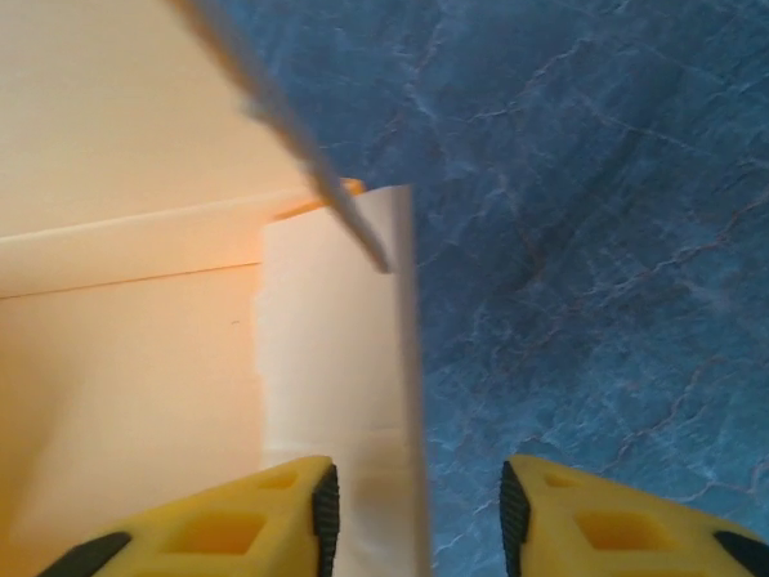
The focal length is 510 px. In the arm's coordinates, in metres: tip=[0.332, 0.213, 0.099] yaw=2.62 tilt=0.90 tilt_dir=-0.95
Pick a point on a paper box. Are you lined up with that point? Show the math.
Paper box: at (336, 371)
Where the gripper would land if it went straight down: (419, 477)
Gap right in the picture ≈ -0.019 m
Gap up in the picture ≈ 0.018 m
Picture right, in the arm's axes = (cos(yaw), sin(yaw)) = (cos(2.62), sin(2.62)) = (-0.867, 0.498)
Picture up, in the arm's axes = (-sin(yaw), cos(yaw)) = (-0.498, -0.867)
Move = gap right × picture right + gap up × picture up = -0.019 × (-0.867, 0.498) + 0.018 × (-0.498, -0.867) = (0.008, -0.025) m
New position = tip + move = (0.332, 0.213) + (0.008, -0.025) = (0.340, 0.188) m
Length of the move = √(0.008² + (-0.025)²) = 0.026 m
Lined up (within 0.02 m)? 0.026 ≥ 0.02, so no
